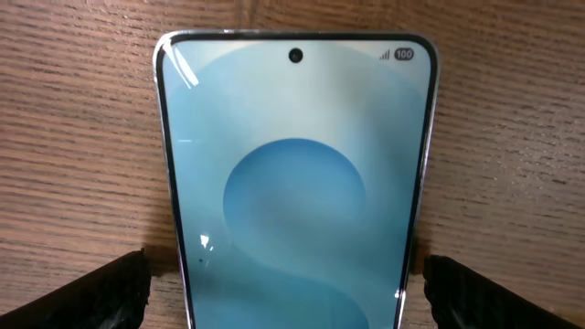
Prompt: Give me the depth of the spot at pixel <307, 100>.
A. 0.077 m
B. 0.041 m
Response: A.

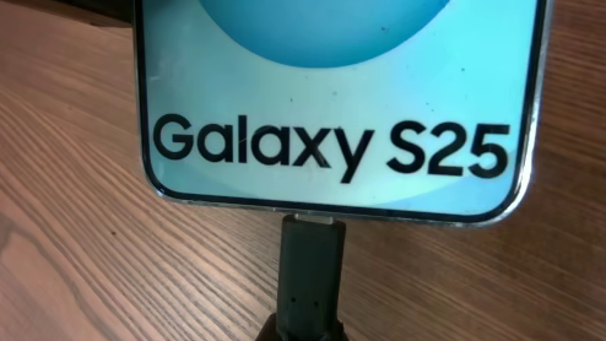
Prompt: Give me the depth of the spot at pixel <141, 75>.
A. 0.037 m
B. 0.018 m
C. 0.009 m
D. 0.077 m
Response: D.

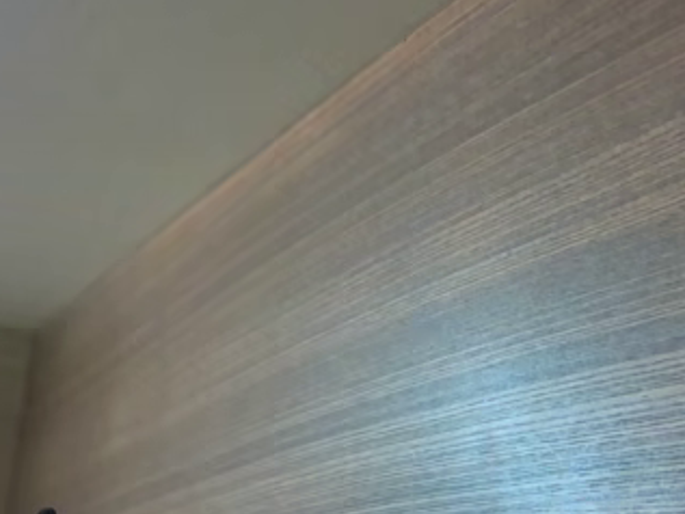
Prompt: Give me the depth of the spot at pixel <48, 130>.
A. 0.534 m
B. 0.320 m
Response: A.

